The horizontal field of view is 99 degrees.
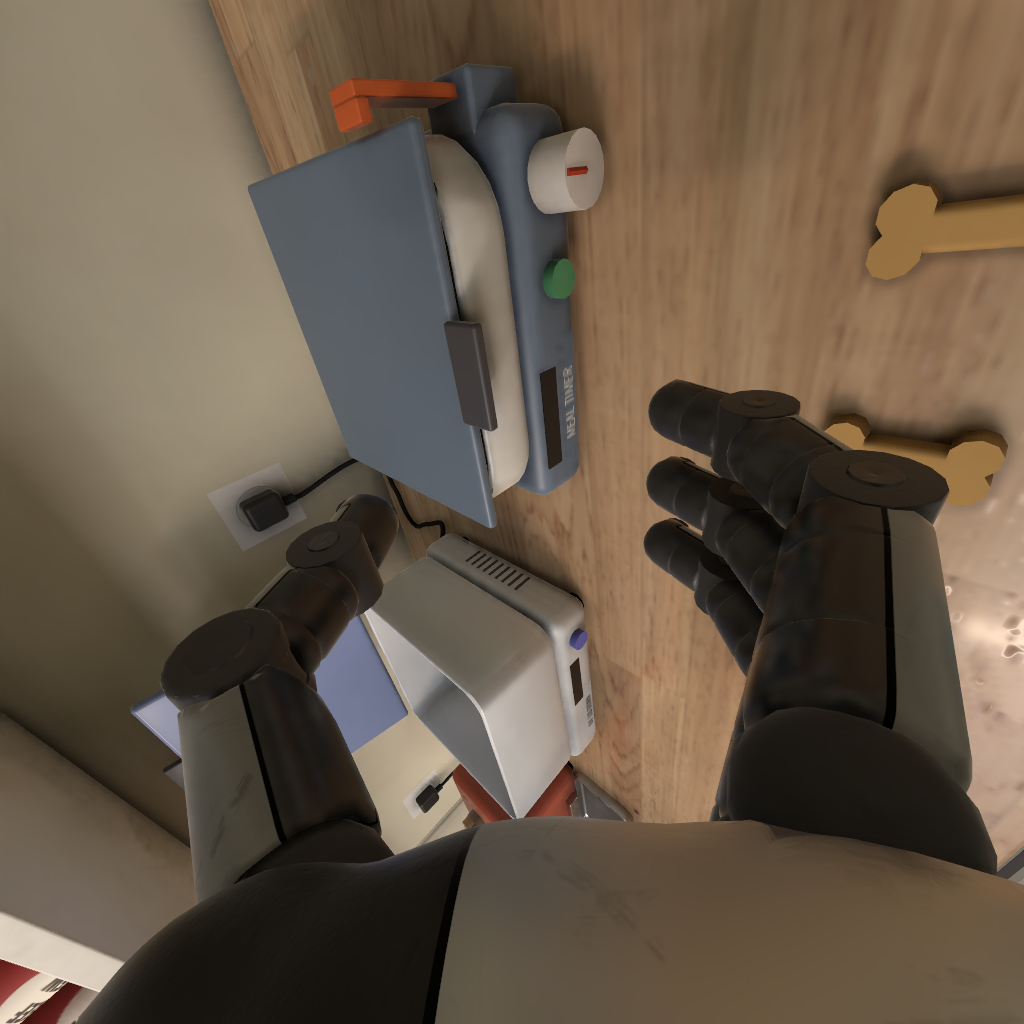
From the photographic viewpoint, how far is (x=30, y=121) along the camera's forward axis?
12.40 inches

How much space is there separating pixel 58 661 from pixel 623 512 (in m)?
0.539

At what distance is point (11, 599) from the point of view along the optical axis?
14.97 inches

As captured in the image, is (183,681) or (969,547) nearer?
(183,681)

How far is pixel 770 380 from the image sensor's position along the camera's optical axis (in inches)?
7.98

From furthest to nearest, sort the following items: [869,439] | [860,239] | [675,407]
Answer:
1. [869,439]
2. [860,239]
3. [675,407]

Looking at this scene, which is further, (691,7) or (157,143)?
(157,143)

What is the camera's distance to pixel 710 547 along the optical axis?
116 millimetres

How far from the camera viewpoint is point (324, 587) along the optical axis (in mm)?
102

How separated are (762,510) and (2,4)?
559mm

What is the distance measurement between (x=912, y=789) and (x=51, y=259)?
0.542m

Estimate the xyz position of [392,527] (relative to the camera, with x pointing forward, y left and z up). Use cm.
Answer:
(13.1, 3.6, -0.5)

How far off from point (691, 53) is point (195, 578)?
1.880ft

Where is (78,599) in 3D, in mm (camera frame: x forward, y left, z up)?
(412, 409, -82)

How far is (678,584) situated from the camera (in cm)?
30.8

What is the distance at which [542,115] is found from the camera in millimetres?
192

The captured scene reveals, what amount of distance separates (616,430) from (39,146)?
46.9 centimetres

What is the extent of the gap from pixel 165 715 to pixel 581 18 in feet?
1.801

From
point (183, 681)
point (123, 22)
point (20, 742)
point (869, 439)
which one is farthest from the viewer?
point (20, 742)

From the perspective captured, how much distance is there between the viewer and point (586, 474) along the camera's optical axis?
1.046 ft

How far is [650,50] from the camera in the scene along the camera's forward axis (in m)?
0.175

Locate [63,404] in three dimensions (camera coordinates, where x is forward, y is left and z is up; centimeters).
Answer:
(36.8, 37.7, 9.0)

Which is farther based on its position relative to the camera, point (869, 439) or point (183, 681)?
point (869, 439)
